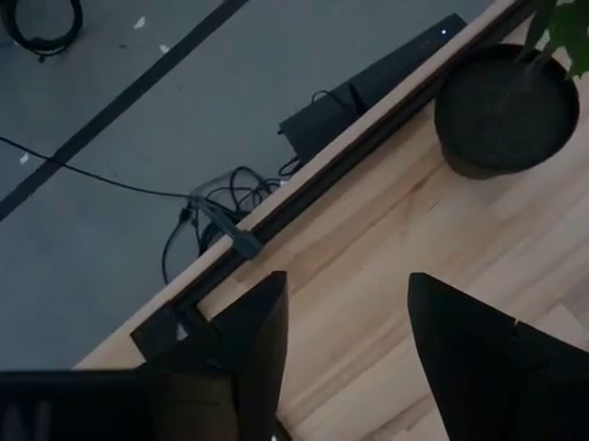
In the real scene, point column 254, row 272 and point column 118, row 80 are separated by 140.0 cm, point to point.
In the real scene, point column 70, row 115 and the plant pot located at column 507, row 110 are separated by 165.0 cm, point to point.
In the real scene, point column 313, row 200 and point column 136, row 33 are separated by 146.2 cm, point to point.
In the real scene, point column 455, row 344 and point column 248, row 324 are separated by 4.1 cm, point to point.
